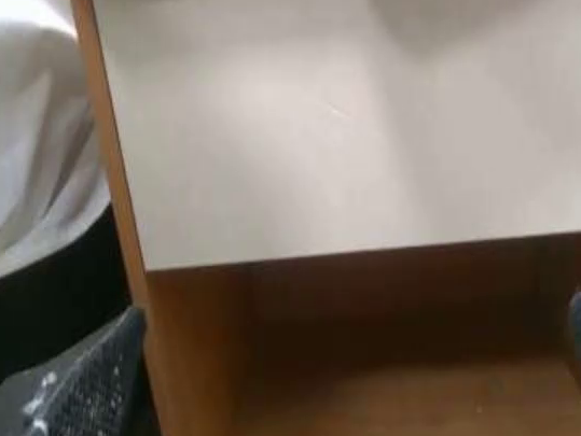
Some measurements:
Is the spot at pixel (221, 167) further back in the scene than the spot at pixel (196, 312)?
No.
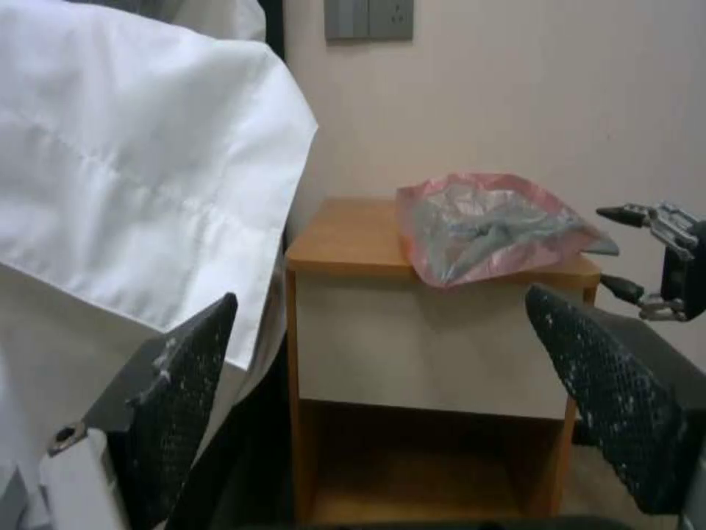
Is the spot at pixel (27, 323) further back in the scene than the table located at (346, 235)?
No.
